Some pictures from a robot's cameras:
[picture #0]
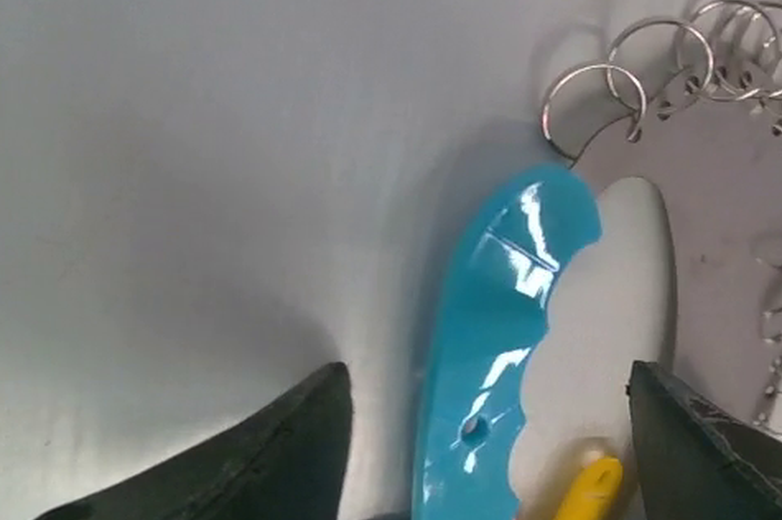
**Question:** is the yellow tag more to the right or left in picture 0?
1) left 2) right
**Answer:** 2

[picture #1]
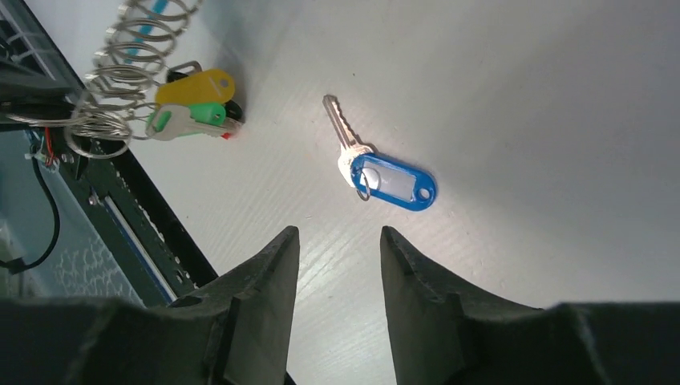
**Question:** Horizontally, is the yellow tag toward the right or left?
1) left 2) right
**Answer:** 1

